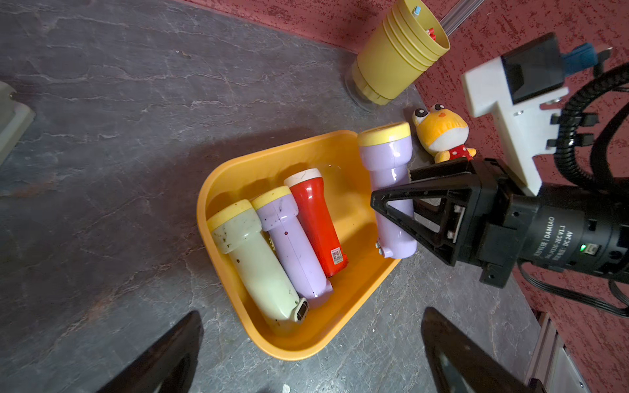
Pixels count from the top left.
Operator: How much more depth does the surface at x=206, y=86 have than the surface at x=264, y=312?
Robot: 3.5 inches
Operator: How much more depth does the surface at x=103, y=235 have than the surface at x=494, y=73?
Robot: 1.5 inches
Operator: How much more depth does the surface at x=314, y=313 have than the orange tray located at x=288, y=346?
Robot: 1.7 inches
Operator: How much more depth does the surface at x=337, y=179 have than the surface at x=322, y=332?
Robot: 6.1 inches
